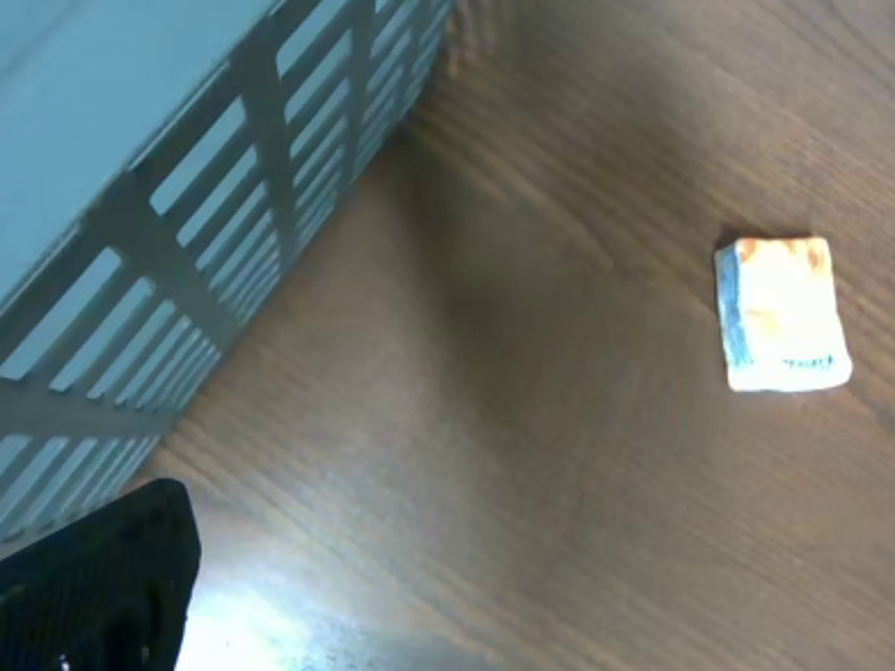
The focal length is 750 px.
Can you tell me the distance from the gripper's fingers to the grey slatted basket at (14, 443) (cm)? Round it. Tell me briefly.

From the fingertips, the distance to the grey slatted basket at (14, 443) comes to 12 cm.

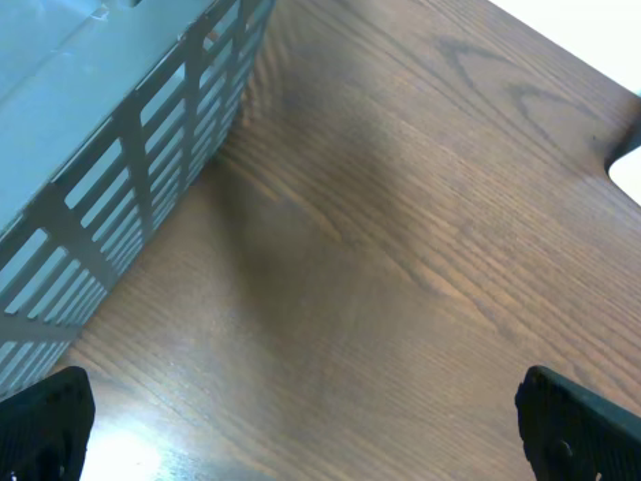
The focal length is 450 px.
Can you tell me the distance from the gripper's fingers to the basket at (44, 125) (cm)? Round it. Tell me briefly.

From the fingertips, the distance to the basket at (44, 125) comes to 8 cm.

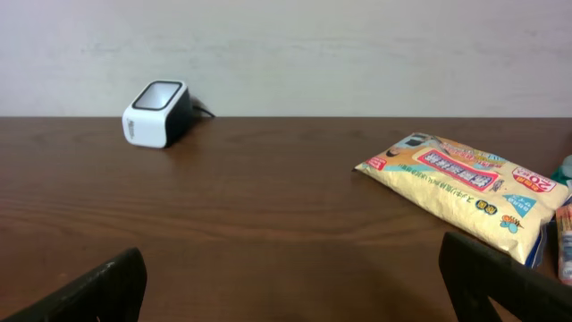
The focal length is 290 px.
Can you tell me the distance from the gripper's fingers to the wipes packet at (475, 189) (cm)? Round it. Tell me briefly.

From the fingertips, the distance to the wipes packet at (475, 189) comes to 32 cm.

